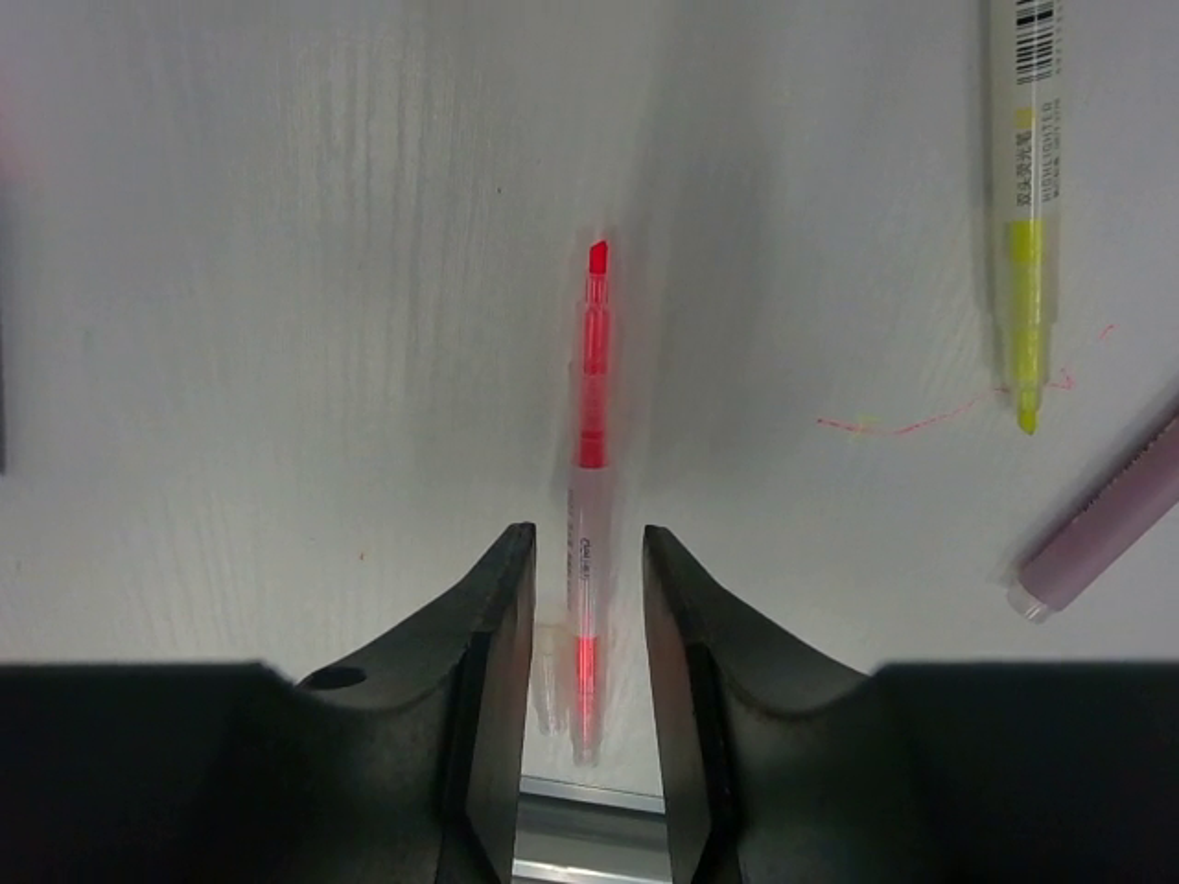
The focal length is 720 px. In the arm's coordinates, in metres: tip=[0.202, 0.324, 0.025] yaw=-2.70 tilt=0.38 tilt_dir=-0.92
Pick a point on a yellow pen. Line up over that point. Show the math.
Yellow pen: pixel (1025, 26)
Going straight down, the gripper lands at: (594, 501)
Offset right in the picture ≈ 0.067 m
Offset up in the picture ≈ 0.093 m
Picture right, in the arm's axes = (cos(yaw), sin(yaw)) = (cos(-2.70), sin(-2.70)) = (-0.904, -0.427)
Picture up, in the arm's axes = (-sin(yaw), cos(yaw)) = (0.427, -0.904)
Move = offset right × picture right + offset up × picture up = 0.067 × (-0.904, -0.427) + 0.093 × (0.427, -0.904) = (-0.021, -0.113) m
New position = tip + move = (0.202, 0.324) + (-0.021, -0.113) = (0.181, 0.211) m
Length of the move = √((-0.021)² + (-0.113)²) = 0.115 m
Lined up before the move (within 0.02 m)? 0.115 ≥ 0.02, so no
